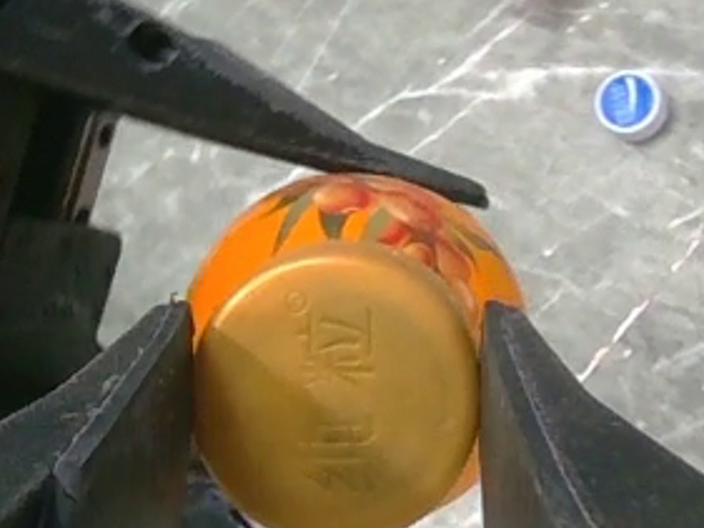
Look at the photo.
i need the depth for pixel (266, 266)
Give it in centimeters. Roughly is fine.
14 cm
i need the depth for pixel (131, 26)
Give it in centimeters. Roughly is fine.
19 cm
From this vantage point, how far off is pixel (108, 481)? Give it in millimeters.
94 mm
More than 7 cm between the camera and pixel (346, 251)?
Yes
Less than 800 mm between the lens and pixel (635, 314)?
Yes
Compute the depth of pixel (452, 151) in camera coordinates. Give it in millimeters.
535 mm
